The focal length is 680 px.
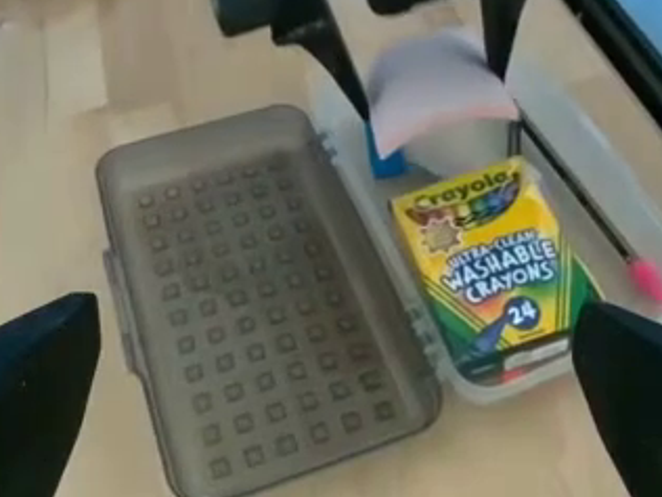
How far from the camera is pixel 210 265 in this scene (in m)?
0.39

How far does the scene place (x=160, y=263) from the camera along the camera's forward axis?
390mm

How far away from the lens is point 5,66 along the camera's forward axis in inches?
20.31

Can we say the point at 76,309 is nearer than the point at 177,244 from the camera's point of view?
Yes

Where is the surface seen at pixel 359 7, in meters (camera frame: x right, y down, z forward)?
(0.020, -0.181, 0.503)

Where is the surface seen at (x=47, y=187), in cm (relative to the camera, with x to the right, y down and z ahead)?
(-19.5, -4.2, 44.9)

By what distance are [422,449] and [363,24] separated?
0.30m

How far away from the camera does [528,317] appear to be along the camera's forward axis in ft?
1.03

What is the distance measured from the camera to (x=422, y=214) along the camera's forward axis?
13.89 inches

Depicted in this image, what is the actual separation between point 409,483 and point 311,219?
158mm

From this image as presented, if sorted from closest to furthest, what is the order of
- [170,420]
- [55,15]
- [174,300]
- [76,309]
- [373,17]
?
[76,309]
[170,420]
[174,300]
[373,17]
[55,15]

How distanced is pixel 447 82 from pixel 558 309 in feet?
0.41

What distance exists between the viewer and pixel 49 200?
443 mm

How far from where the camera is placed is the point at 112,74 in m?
0.50

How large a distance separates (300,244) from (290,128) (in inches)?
3.16

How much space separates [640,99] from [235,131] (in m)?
0.26

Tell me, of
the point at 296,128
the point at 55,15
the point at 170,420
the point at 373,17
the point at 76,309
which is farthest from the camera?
the point at 55,15

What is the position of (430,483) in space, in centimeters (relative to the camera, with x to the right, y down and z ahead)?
(4.6, 11.1, 33.3)

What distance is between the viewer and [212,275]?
38.6cm

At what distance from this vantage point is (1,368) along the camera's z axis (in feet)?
0.25

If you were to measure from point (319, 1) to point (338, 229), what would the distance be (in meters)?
0.14

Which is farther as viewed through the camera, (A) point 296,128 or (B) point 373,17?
(B) point 373,17
